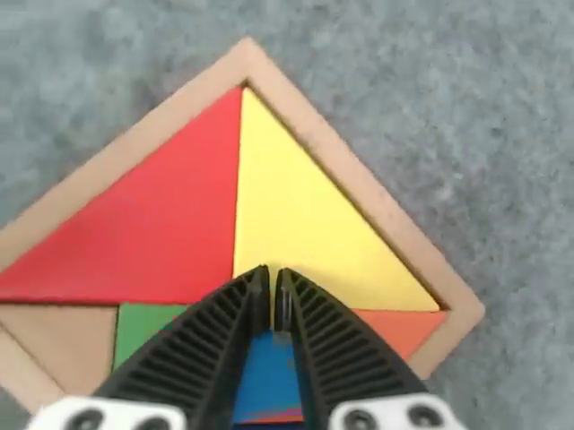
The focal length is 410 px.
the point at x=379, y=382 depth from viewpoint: 83 mm
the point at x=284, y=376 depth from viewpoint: 121 mm
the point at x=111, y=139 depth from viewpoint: 128 mm
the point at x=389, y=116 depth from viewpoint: 143 mm
